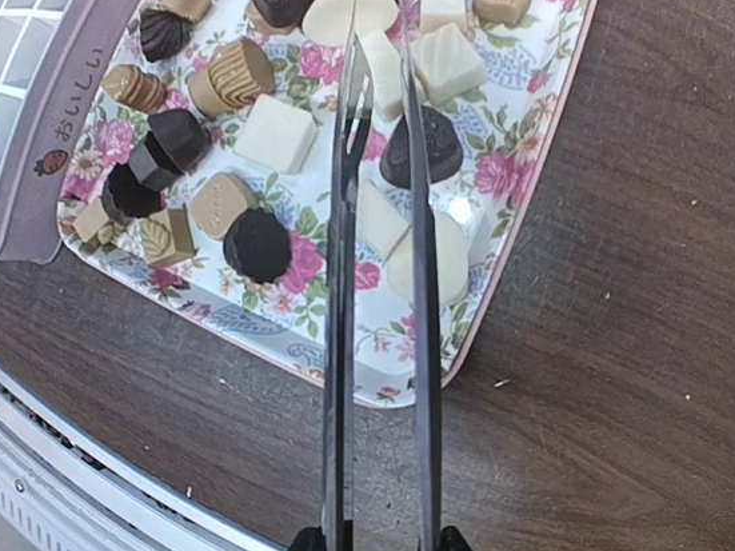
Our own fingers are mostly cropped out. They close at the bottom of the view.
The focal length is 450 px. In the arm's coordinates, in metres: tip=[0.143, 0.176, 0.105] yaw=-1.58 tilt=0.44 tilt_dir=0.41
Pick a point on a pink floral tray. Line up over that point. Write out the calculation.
Pink floral tray: pixel (506, 119)
Where the gripper would land: (379, 545)
Gap right in the image ≈ 0.039 m
Gap up in the image ≈ 0.126 m
Image right, in the arm's axes = (cos(yaw), sin(yaw)) = (cos(-1.58), sin(-1.58)) = (-0.009, -1.000)
Image up, in the arm's axes = (-sin(yaw), cos(yaw)) = (1.000, -0.009)
Move = gap right × image right + gap up × image up = 0.039 × (-0.009, -1.000) + 0.126 × (1.000, -0.009) = (0.126, -0.040) m
Target = tip + move = (0.143, 0.176) + (0.126, -0.040) = (0.269, 0.136) m
Length of the move = √(0.126² + (-0.040)²) = 0.132 m
Lined up already (within 0.02 m)? 0.132 ≥ 0.02, so no
